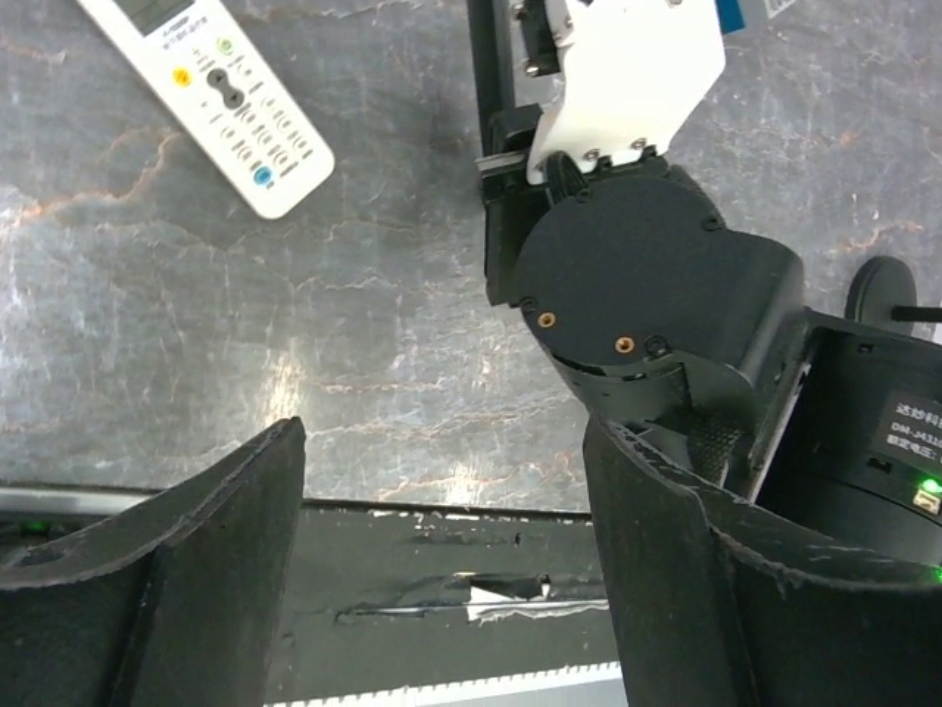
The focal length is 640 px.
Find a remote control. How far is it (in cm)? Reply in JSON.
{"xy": [190, 52], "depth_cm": 27.8}
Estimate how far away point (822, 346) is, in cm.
20.7
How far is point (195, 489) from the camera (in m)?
0.102
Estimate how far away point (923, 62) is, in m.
0.646
